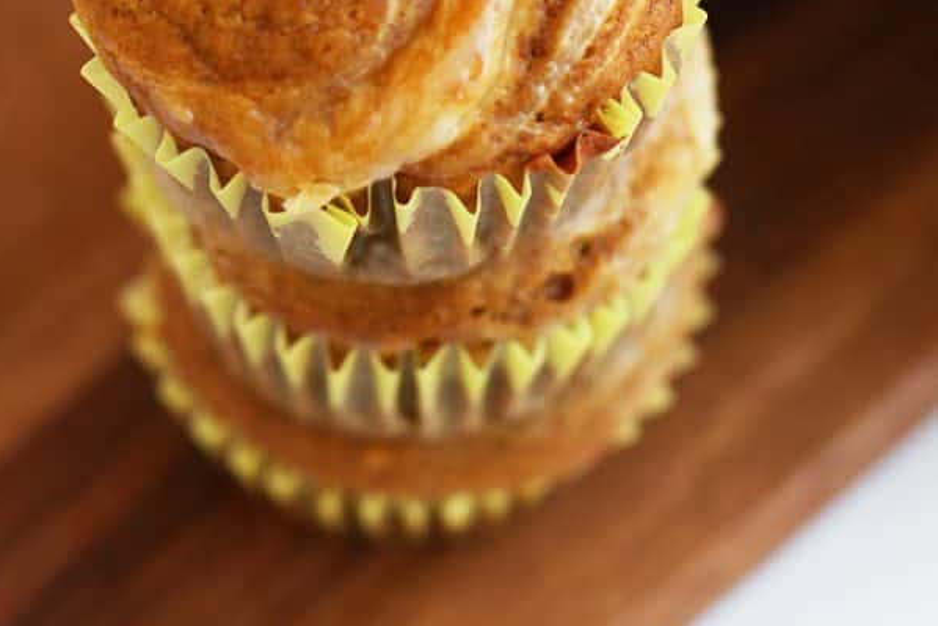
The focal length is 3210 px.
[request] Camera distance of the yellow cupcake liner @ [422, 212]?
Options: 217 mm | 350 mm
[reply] 350 mm
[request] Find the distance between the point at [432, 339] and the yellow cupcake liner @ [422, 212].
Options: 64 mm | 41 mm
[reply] 41 mm
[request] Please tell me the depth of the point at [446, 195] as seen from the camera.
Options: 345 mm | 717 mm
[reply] 345 mm
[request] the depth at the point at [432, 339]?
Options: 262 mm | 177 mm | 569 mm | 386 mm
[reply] 386 mm
